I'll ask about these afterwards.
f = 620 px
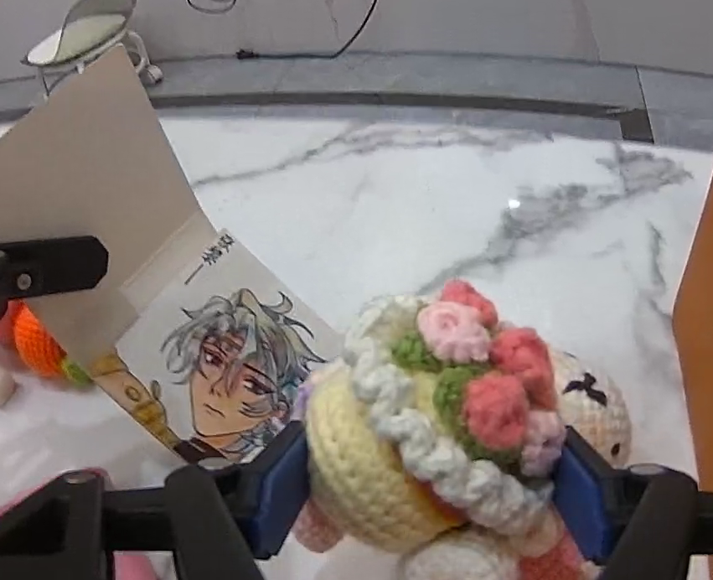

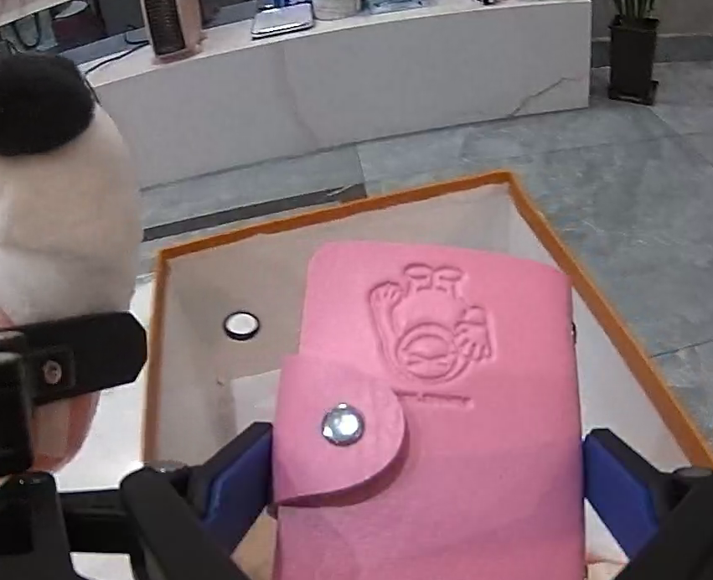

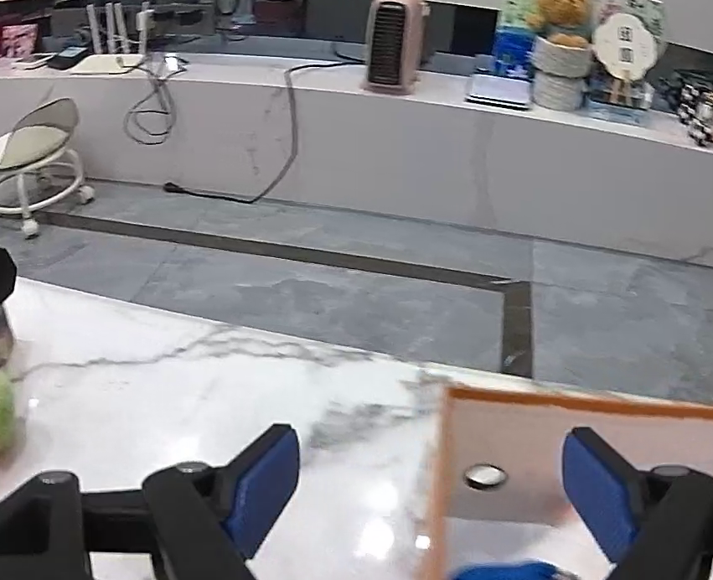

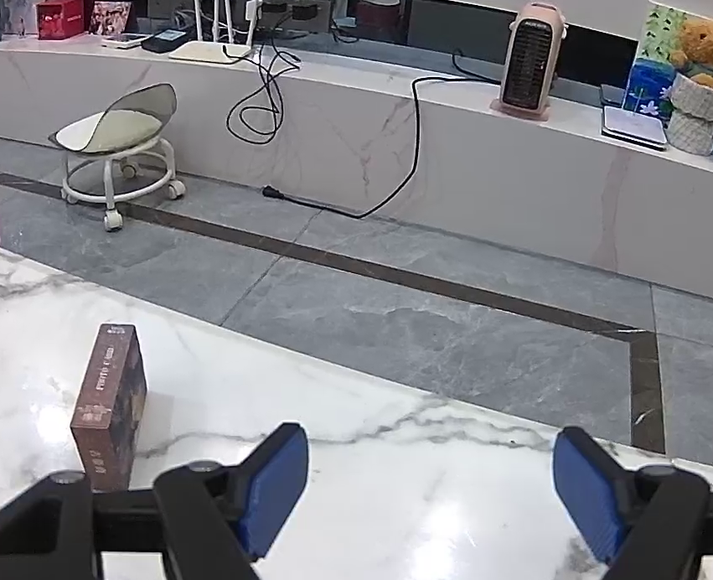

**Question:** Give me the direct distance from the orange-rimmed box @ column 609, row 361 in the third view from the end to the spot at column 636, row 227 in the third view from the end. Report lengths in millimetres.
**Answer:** 979

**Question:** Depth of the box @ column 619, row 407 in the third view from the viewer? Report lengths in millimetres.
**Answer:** 307

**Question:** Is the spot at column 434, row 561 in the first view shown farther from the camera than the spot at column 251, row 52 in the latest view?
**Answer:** No

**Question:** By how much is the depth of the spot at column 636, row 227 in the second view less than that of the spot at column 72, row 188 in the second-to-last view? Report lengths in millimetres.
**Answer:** 371

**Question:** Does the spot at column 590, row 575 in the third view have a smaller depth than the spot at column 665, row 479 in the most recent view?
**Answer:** No

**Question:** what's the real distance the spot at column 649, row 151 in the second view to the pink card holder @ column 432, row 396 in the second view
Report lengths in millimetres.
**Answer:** 1435

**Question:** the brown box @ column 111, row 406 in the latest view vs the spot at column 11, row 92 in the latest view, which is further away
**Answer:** spot at column 11, row 92 in the latest view

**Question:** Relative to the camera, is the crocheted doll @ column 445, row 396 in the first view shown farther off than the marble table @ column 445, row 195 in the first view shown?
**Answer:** No

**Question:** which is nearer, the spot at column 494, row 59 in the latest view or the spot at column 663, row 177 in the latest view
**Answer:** spot at column 663, row 177 in the latest view

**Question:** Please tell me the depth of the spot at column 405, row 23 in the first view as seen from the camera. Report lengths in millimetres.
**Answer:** 1343

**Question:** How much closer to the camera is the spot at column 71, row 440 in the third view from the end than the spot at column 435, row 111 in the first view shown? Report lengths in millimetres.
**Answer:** 1056

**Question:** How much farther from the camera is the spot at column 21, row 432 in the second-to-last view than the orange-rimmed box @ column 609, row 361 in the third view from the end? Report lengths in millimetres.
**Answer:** 150

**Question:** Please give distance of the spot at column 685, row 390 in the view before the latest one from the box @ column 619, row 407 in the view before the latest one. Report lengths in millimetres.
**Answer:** 901

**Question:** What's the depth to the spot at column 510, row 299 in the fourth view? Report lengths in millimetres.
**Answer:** 1256

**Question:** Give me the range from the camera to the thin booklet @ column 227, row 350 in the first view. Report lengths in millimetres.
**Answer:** 239

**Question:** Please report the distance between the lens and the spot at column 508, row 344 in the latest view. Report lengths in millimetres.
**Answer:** 1135

